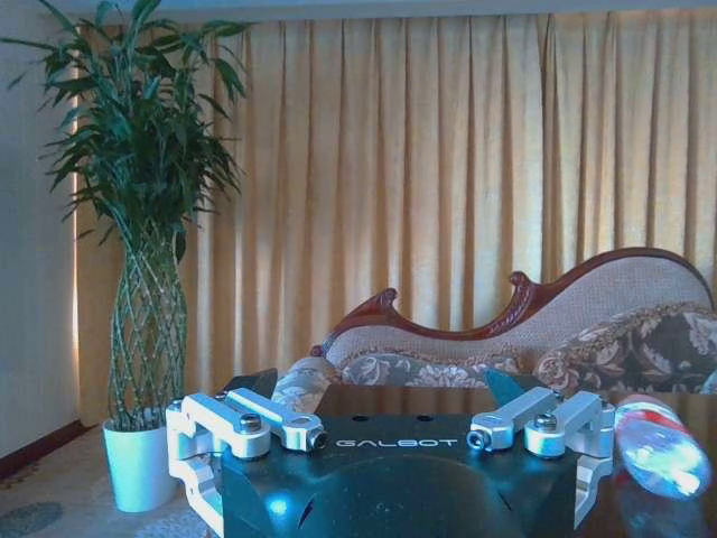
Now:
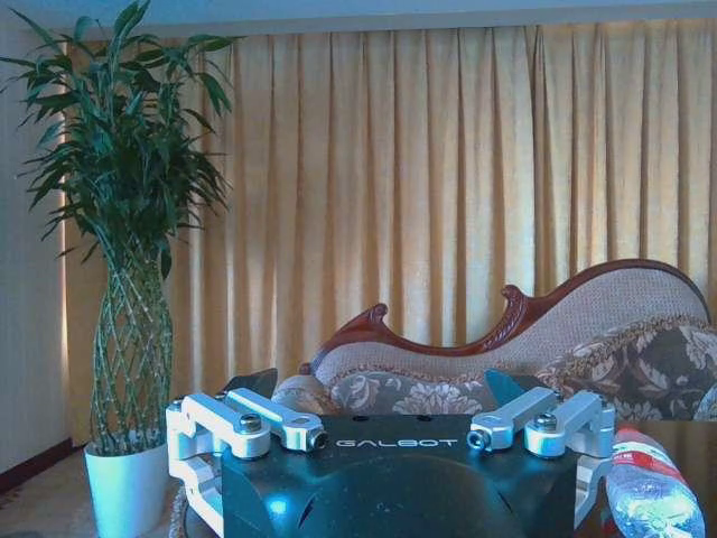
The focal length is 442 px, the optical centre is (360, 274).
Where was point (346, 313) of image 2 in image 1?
[356, 297]
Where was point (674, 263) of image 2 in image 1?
[681, 253]
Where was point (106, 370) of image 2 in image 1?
[124, 349]
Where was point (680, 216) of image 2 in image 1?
[687, 207]
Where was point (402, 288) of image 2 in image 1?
[410, 274]
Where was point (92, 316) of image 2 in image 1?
[106, 298]
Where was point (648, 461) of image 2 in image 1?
[655, 417]
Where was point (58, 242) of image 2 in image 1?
[73, 225]
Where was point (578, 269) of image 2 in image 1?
[585, 257]
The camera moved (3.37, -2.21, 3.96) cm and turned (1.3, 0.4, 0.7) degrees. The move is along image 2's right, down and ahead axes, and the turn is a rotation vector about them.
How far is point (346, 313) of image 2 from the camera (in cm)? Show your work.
Same point in image 1: (356, 297)
Lens distortion: small
Corrected for the turn = (356, 297) rotated by (-1.3, -0.4, -0.7) degrees = (353, 307)
Disparity in x = 353 − 346 = 7 px, too small to triangulate
Estimated depth ≈ 242.8 cm
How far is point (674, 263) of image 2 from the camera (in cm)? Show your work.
Same point in image 1: (681, 253)
Lens distortion: small
Corrected for the turn = (681, 253) rotated by (-1.3, -0.4, -0.7) degrees = (676, 259)
Disparity in y = 259 − 263 = -4 px, too small to triangulate
Estimated depth ≈ 229.9 cm
